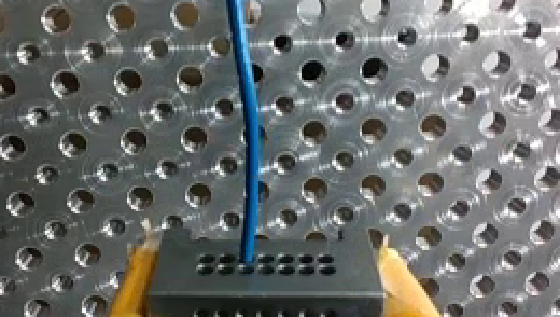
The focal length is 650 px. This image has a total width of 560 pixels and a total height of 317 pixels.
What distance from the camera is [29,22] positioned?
0.661ft

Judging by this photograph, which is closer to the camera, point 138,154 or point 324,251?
point 324,251

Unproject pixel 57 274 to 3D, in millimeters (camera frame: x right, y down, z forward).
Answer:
(-79, 41, 225)

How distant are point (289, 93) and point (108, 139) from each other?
0.062 m

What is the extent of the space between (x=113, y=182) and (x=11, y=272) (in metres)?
0.050

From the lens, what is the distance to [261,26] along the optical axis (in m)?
0.207

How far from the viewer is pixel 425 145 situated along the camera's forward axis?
222mm

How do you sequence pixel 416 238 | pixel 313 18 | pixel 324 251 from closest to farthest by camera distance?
pixel 324 251
pixel 313 18
pixel 416 238

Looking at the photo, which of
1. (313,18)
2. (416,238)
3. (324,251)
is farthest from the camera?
(416,238)

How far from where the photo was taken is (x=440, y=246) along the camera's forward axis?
0.763 feet

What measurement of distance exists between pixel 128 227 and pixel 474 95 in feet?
0.411

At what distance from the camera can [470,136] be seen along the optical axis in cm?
22.2

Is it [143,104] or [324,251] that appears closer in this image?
[324,251]

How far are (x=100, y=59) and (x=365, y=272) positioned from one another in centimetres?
12.3

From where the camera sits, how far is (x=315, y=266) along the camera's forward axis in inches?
4.95

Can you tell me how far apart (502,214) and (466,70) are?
0.054 metres

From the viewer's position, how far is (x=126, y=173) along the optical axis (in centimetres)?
21.7

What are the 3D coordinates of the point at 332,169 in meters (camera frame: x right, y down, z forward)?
(0.018, 0.004, 0.222)

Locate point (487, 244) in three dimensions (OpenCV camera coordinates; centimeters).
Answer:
(7.4, 3.1, 23.4)

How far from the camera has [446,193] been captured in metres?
0.227

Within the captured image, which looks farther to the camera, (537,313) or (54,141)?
(537,313)

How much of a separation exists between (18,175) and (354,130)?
11.4 cm

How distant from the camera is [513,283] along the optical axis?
0.782 ft
